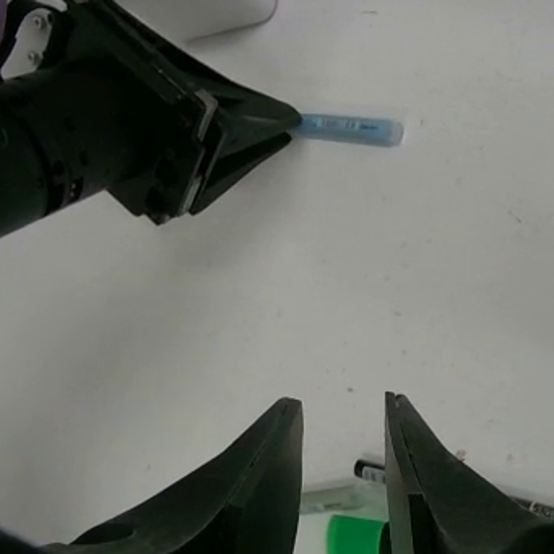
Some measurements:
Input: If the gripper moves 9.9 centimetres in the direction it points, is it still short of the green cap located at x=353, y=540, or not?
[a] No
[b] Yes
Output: [a]
